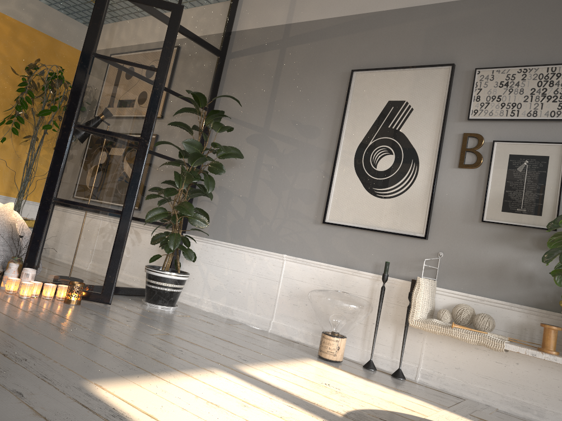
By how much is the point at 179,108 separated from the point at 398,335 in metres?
2.65

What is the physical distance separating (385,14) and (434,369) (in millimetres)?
2608

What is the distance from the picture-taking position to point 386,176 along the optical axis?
3.53 m

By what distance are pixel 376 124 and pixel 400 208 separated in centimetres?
68

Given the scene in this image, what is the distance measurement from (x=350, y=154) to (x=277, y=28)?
153 cm

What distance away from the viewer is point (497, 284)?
3005 millimetres

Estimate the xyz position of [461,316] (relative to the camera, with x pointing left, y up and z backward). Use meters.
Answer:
(-1.06, -0.62, -2.95)

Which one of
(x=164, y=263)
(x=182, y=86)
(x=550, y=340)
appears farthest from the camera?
(x=182, y=86)

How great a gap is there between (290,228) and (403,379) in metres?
1.40

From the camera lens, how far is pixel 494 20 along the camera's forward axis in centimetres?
328

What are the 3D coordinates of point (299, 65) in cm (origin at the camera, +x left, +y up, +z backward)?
(-16, 125, -421)

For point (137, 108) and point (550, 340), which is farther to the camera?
point (137, 108)

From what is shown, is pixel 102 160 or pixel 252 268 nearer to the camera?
pixel 102 160

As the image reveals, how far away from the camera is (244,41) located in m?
4.65

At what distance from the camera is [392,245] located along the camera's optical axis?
3434 millimetres

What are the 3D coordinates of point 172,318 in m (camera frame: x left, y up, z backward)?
(0.77, -0.77, -3.57)

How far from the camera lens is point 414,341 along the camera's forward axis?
324 cm

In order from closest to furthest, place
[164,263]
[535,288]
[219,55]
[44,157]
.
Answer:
[535,288] < [164,263] < [219,55] < [44,157]

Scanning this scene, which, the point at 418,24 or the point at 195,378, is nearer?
the point at 195,378

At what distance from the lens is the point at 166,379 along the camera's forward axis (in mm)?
2172

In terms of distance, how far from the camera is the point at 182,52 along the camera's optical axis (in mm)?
4343

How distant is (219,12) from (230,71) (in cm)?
58

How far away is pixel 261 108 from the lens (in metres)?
4.37
